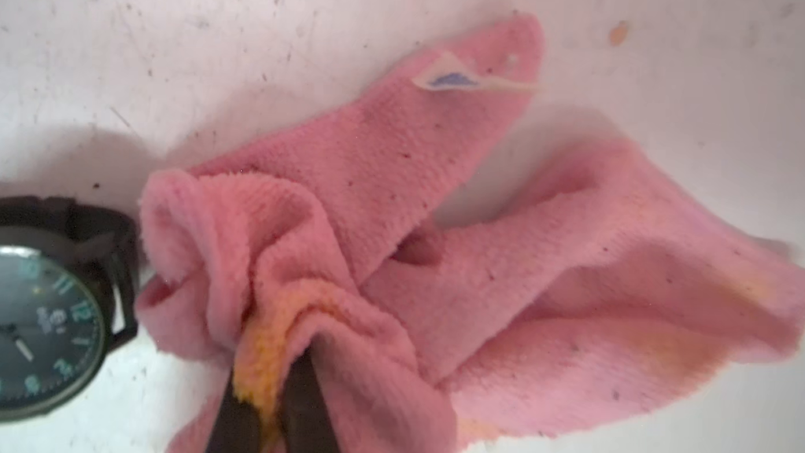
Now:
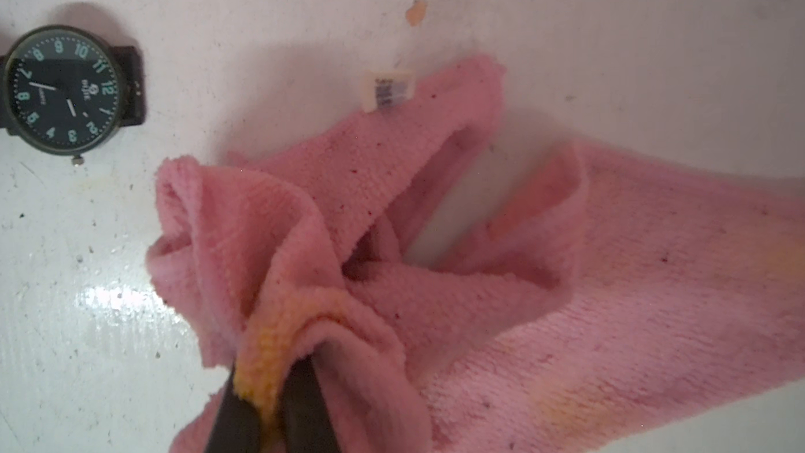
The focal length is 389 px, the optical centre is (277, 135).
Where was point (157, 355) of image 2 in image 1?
hidden
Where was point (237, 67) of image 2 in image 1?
[439, 46]
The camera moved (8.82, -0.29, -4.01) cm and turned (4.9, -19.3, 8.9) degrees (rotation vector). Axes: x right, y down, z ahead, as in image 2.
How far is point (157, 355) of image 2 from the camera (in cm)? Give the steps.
Match in image 1: hidden, so can't triangulate
Estimated depth ≈ 14.7 cm
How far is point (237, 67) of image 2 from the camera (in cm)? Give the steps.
Match in image 1: (439, 46)
Lens distortion: small
Corrected for the turn = (439, 46) rotated by (-4.9, 19.3, -8.9) degrees = (601, 24)
Parallax in x = 601 - 237 = 364 px
Pixels from centre = 601 - 277 = 324 px
Depth = (focal length × move right - pixels from centre × move ahead) / parallax = (389 × 8.82 - 324 × (-4.01)) / 364 = (3430.98 - (-1299.24)) / 364 = 4730.22 / 364 = 13.0 cm
